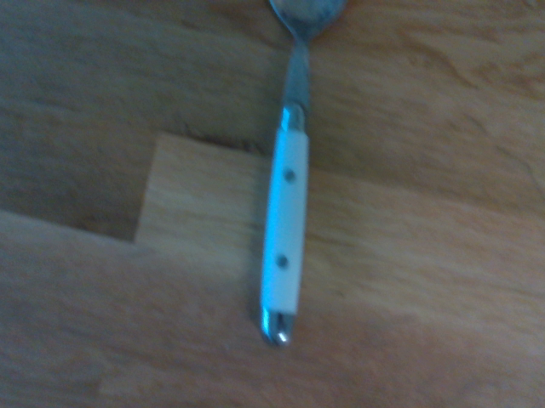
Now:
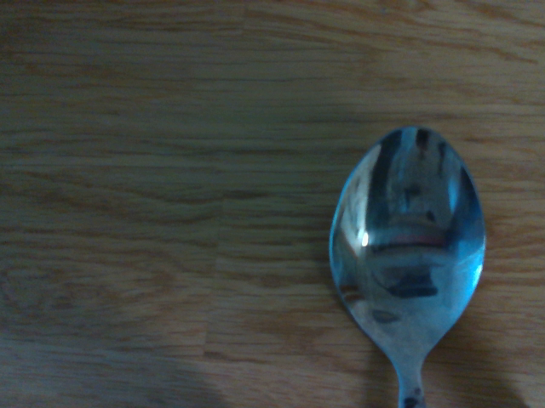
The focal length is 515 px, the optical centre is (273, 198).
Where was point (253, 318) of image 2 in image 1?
[221, 16]
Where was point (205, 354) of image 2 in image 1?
[188, 33]
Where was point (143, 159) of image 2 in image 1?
out of view
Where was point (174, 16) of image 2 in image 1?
out of view
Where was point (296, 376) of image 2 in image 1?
[242, 52]
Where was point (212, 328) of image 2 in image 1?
[194, 19]
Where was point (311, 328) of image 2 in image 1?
[256, 26]
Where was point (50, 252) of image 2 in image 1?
out of view
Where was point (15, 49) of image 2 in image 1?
out of view
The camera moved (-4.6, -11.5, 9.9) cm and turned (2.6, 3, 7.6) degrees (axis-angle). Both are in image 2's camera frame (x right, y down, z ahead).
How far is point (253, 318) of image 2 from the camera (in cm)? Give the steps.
In image 1: (221, 16)
Lens distortion: small
With the camera's turn undone = (221, 16) rotated by (-2.6, -3, -7.6) degrees = (173, 51)
Parallax in y = 51 − 318 = -267 px
Pixels from centre = 51 − 198 = -147 px
Depth = (focal length × move down − pixels from centre × move ahead) / parallax = (515 × (-11.5) − (-147) × 9.9) / (-267) = (-5922.5 − (-1455.3)) / (-267) = -4467.2 / (-267) = 16.7 cm
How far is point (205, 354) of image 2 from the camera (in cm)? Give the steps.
In image 1: (188, 33)
Lens distortion: small
With the camera's turn undone = (188, 33) rotated by (-2.6, -3, -7.6) degrees = (142, 71)
Parallax in y = 71 − 354 = -283 px
Pixels from centre = 71 − 198 = -127 px
Depth = (focal length × move down − pixels from centre × move ahead) / parallax = (515 × (-11.5) − (-127) × 9.9) / (-283) = (-5922.5 − (-1257.3)) / (-283) = -4665.2 / (-283) = 16.5 cm
